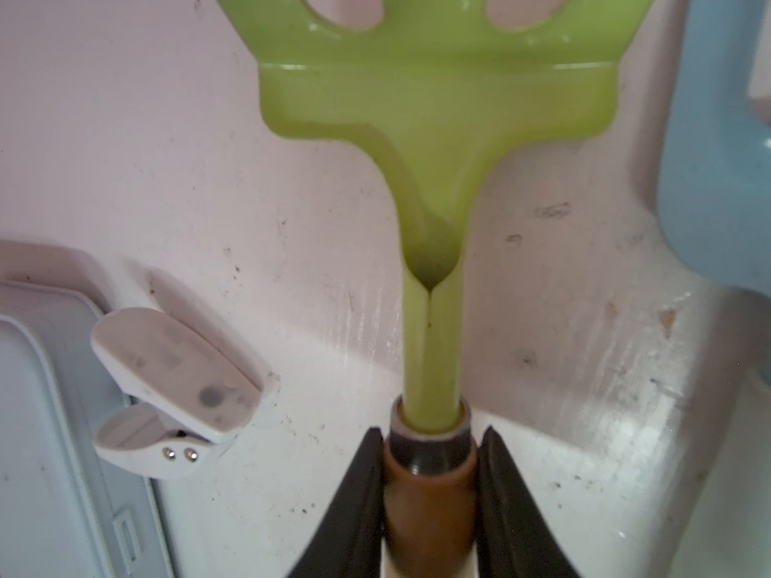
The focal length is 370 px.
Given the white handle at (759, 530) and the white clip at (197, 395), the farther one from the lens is the white clip.
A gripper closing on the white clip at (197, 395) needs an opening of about 5 centimeters.
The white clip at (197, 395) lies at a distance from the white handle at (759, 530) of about 15 centimeters.
